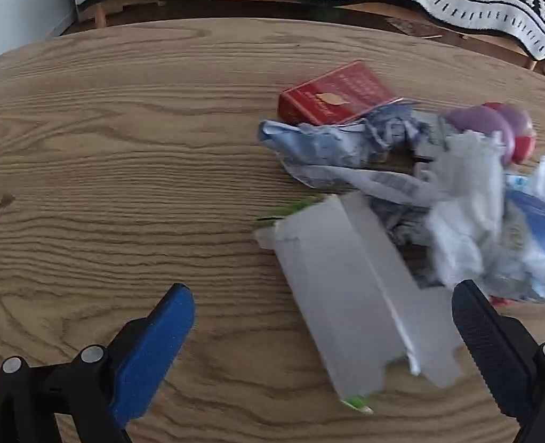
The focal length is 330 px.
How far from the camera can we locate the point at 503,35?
73.2 centimetres

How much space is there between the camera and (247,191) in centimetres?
21.5

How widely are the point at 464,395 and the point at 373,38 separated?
38.2cm

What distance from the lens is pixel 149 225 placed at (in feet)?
0.653

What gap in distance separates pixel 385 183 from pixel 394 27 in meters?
1.502

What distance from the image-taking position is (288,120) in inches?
9.49

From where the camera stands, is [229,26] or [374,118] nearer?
[374,118]

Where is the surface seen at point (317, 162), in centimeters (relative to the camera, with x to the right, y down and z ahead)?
(2.8, -3.6, 19.9)

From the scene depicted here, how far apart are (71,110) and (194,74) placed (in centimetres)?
12.6

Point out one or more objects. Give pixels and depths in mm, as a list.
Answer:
- red box (340, 93): 237 mm
- wooden table (79, 167): 221 mm
- flattened white carton (361, 291): 144 mm
- blue-printed wrapper (319, 141): 193 mm

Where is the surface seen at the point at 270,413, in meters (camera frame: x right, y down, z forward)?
(-0.004, 0.097, 0.145)

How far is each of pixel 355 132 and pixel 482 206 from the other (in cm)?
10.0

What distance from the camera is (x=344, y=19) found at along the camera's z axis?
3.977 feet

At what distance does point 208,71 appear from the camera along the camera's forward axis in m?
0.285

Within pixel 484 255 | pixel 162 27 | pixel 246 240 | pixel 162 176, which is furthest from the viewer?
pixel 162 27

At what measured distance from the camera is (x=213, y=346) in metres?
0.163

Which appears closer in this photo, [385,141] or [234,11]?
[385,141]

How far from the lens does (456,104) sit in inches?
11.02
